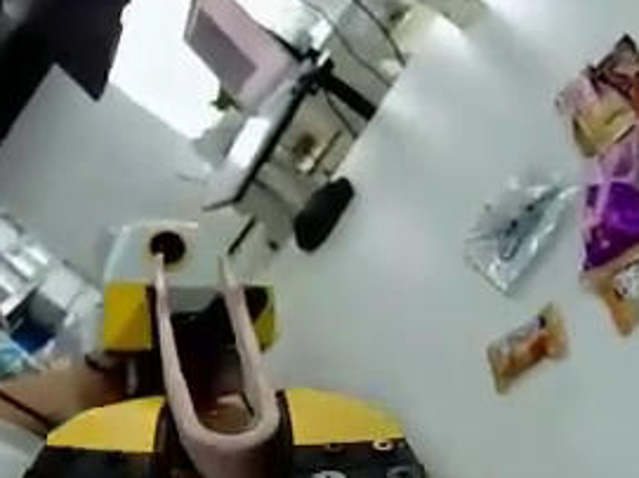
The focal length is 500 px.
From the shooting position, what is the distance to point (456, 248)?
0.344 metres

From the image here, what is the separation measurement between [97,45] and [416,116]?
0.661 metres

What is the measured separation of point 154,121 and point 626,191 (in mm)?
4236

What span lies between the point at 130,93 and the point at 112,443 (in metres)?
4.362

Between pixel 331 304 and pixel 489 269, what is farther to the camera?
pixel 331 304

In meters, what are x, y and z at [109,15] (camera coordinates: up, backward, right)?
(0.393, -0.758, -0.364)

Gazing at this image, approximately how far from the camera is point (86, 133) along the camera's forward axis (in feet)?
12.988

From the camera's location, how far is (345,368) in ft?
1.222

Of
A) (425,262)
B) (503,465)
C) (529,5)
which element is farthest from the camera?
(529,5)

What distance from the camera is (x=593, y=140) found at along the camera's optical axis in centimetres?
25.0

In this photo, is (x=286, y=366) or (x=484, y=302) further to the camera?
(x=286, y=366)

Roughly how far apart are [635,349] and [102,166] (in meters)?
4.414

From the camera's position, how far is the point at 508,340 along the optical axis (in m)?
0.240

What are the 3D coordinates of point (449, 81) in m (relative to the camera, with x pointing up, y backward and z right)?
(0.170, -0.527, 0.150)

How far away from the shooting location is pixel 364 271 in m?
0.446

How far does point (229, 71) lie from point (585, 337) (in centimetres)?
91.3

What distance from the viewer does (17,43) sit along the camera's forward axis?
3.435 m

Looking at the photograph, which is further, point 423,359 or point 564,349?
point 423,359

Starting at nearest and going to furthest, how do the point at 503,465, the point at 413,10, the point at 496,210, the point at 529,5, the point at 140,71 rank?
the point at 503,465
the point at 496,210
the point at 529,5
the point at 140,71
the point at 413,10

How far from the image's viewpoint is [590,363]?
0.194 metres

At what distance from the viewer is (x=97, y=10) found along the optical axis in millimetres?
762

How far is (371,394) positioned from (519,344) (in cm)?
12.3

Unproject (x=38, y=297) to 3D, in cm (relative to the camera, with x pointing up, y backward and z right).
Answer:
(-46.2, -300.8, -187.9)
